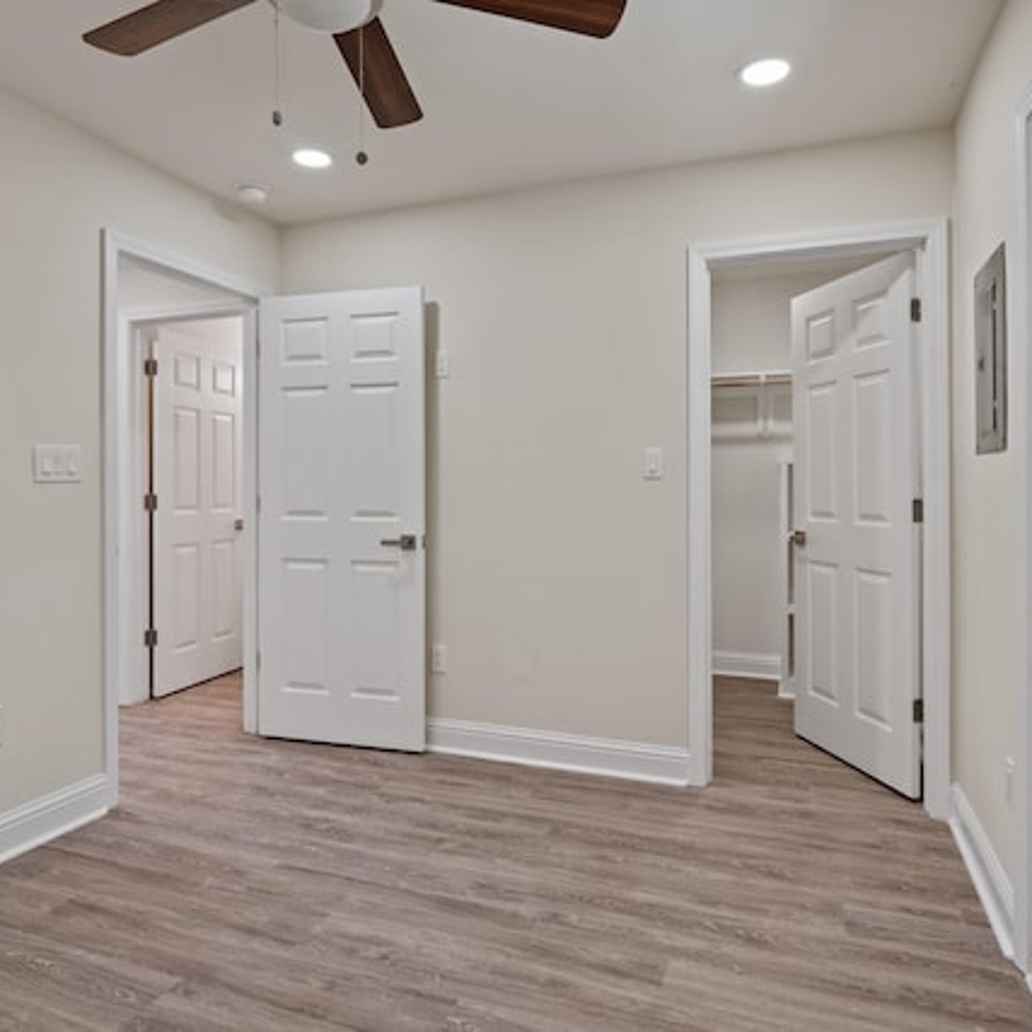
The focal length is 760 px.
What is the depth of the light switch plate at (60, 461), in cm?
260.4
